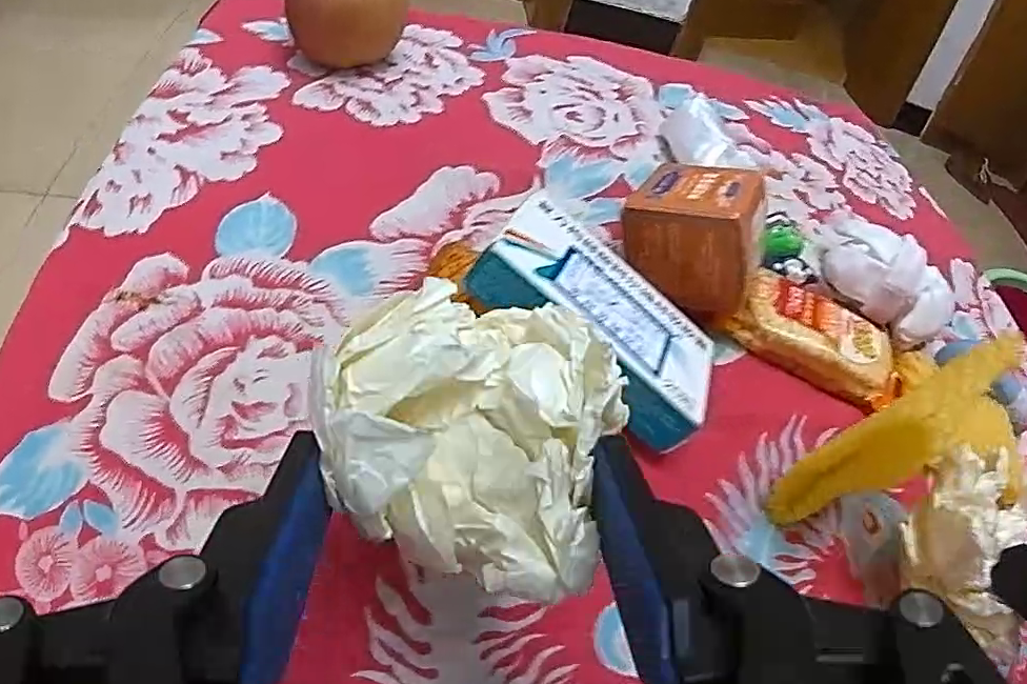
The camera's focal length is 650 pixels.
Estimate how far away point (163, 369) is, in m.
0.198
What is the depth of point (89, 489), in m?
0.162
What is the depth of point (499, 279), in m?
0.196
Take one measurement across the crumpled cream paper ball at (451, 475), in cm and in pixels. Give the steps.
Real size ~ 4.9 cm
Opposite edges: (428, 569), (493, 310)
Apparent size = sqrt((493 - 428)**2 + (569 - 310)**2) = 267 px
